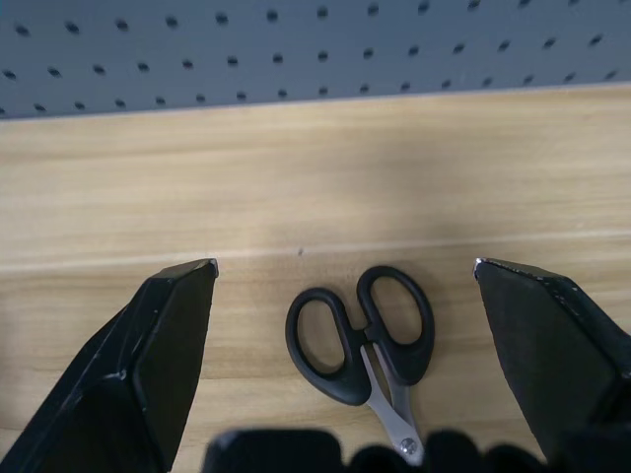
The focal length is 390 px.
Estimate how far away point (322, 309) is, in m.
0.181
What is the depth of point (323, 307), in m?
0.181
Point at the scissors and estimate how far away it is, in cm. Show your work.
Position in the image: (351, 384)
Edges: (290, 355), (426, 367)
Size in the image = sqrt((426 - 290)^2 + (367 - 355)^2) = 137 px
Physical size: about 5.8 cm
Distance = focal length * physical size / size in the image = 390 * 5.8 / 137 = 16.5 cm
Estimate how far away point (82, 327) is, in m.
0.181
